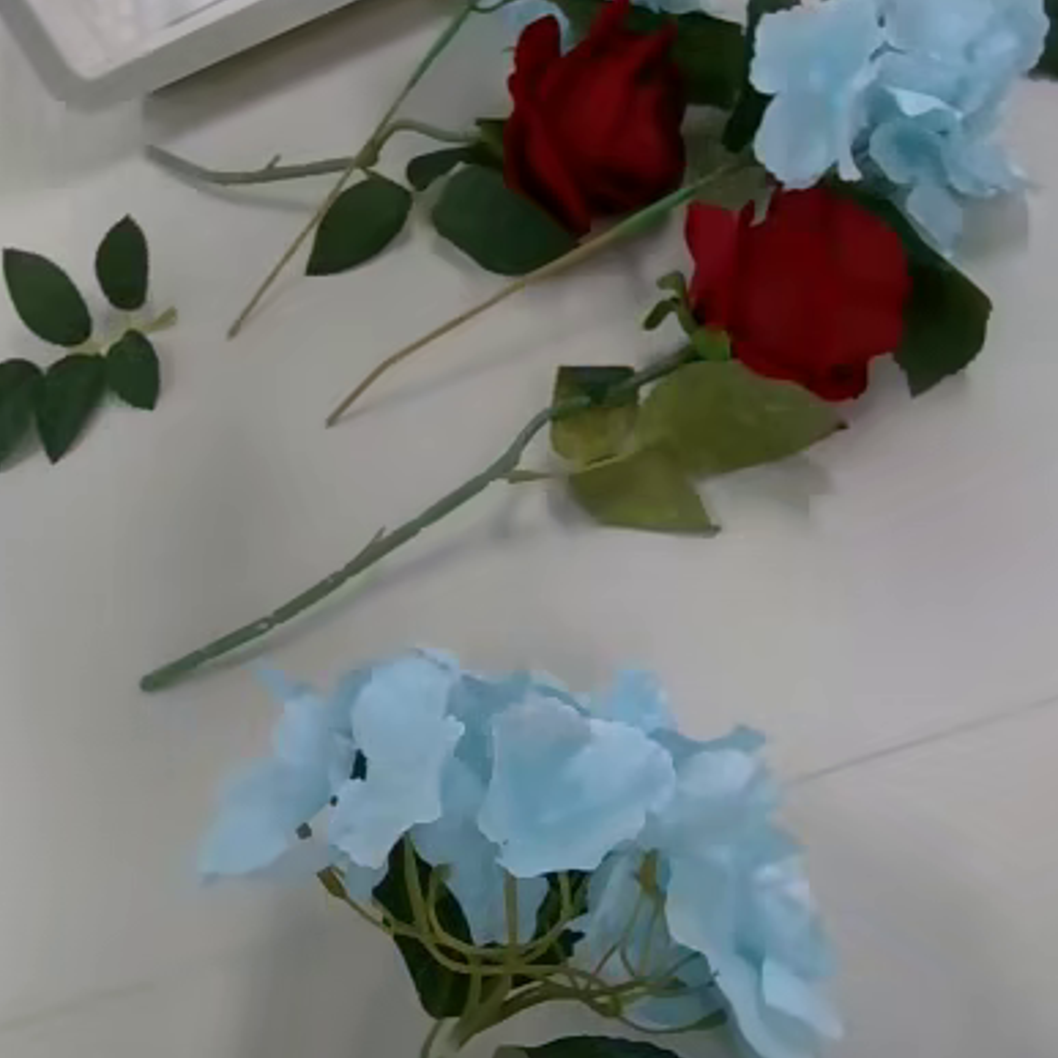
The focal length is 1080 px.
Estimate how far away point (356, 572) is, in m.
0.41
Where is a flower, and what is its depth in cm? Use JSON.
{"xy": [816, 288], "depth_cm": 33.5}
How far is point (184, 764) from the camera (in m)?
0.40
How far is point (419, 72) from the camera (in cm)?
53.0
